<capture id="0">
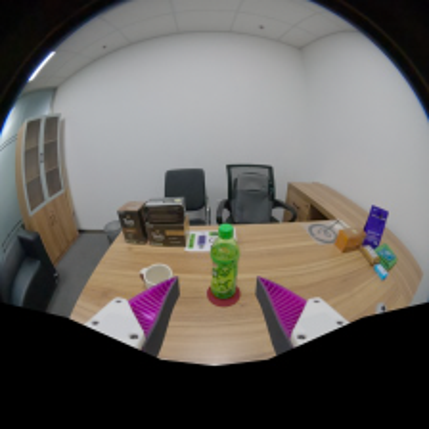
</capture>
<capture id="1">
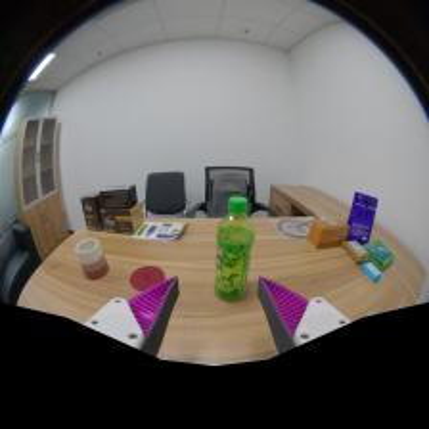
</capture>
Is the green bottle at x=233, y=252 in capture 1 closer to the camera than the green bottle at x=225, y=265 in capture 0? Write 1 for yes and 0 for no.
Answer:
1
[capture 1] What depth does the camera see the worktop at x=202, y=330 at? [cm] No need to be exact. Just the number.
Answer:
23
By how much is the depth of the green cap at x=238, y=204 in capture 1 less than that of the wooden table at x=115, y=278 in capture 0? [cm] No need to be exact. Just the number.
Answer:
19
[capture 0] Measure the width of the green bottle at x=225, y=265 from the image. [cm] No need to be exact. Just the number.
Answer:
5
